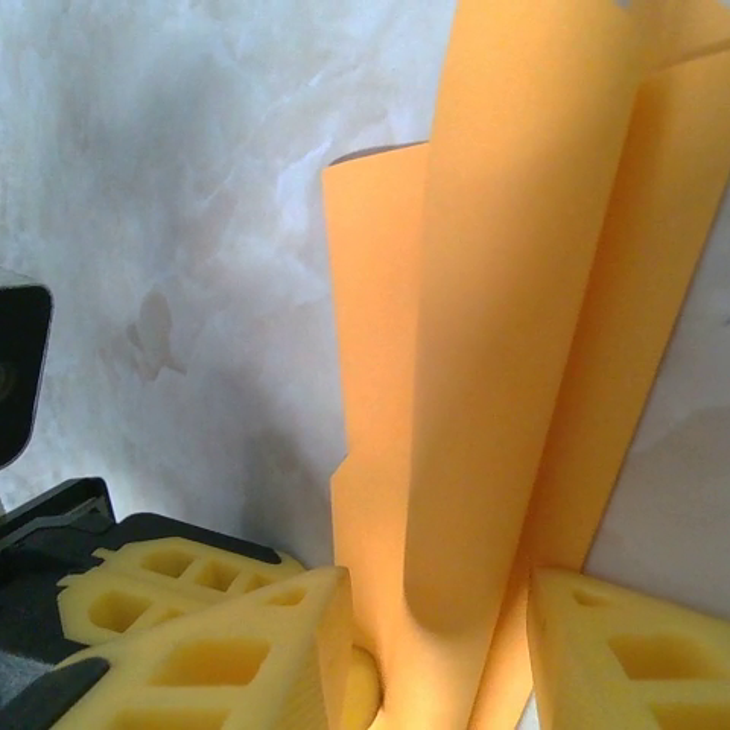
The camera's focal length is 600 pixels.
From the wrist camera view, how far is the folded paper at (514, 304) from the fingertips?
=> 48 mm
